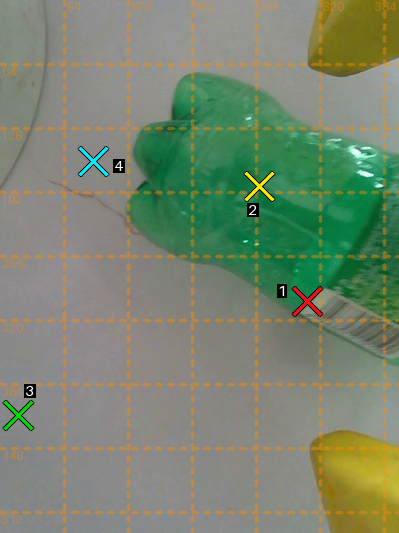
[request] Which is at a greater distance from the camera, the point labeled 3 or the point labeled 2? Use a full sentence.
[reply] Between the point labeled 3 and the point labeled 2, the object deeper in the scene is the point labeled 3.
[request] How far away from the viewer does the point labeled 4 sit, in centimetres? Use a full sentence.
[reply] The point labeled 4 is at a depth of 16.3 centimeters.
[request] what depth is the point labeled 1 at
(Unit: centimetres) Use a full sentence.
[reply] Relative to the camera, the point labeled 1 sits at a depth of 10.6 centimeters.
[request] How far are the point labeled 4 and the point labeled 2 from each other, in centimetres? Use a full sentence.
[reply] The direct distance between the point labeled 4 and the point labeled 2 works out to 9.5 centimeters.
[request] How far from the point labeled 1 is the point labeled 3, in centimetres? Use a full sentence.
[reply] Measured in 3D, the distance from the point labeled 3 to the point labeled 1 is 14.9 centimeters.
